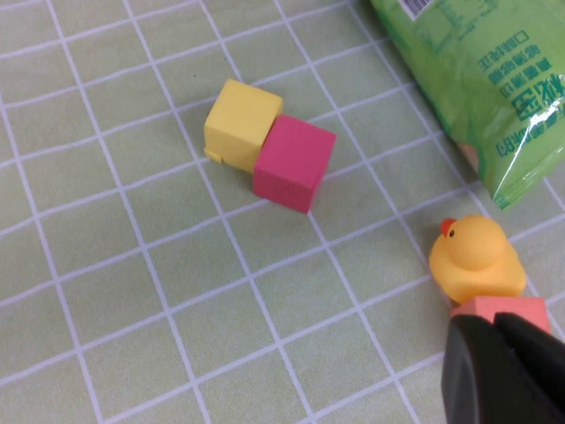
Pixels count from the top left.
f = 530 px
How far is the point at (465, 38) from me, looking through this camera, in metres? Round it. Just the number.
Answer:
0.32
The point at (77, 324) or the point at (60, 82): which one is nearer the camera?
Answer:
point at (77, 324)
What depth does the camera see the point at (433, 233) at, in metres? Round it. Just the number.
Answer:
0.32
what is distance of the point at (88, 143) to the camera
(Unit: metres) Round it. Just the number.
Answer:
0.34
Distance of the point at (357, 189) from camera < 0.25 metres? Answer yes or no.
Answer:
No.
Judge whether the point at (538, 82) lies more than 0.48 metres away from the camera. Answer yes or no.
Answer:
No.
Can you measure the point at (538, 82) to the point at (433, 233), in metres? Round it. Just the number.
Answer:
0.10
